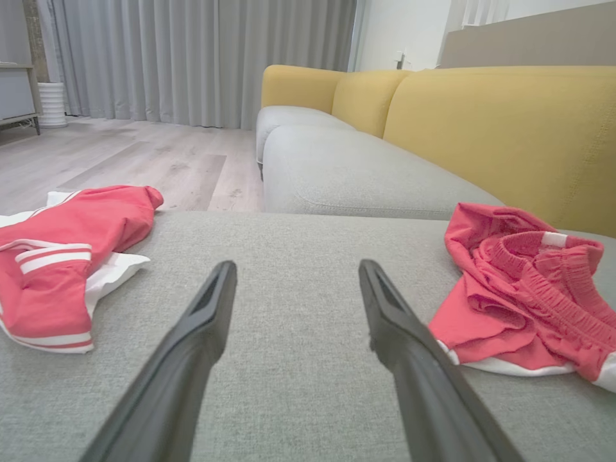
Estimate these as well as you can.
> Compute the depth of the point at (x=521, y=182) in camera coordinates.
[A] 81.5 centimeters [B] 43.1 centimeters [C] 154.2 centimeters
A
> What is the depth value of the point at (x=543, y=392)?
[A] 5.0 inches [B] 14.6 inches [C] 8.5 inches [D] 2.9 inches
C
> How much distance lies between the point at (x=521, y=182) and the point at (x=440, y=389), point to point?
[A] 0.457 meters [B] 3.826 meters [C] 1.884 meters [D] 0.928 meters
D
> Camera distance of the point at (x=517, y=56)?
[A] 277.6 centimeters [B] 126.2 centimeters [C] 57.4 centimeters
B
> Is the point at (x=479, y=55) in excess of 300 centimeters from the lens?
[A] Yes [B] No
B
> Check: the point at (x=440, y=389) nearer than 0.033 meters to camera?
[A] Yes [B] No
B
